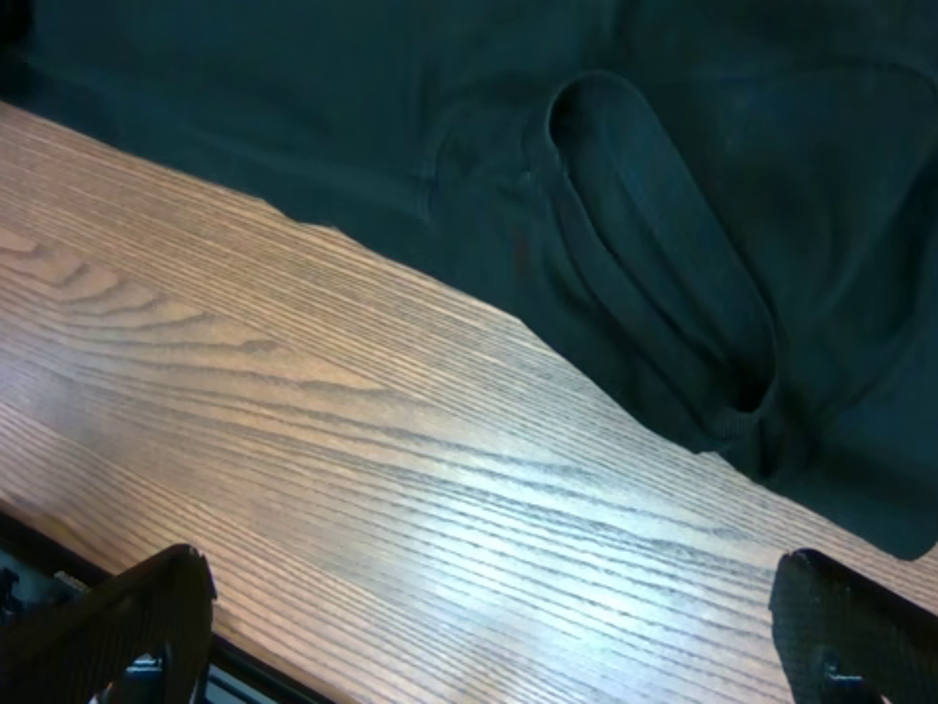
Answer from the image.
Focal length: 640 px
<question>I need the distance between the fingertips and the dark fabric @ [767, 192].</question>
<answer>21.9 centimeters in a straight line.</answer>
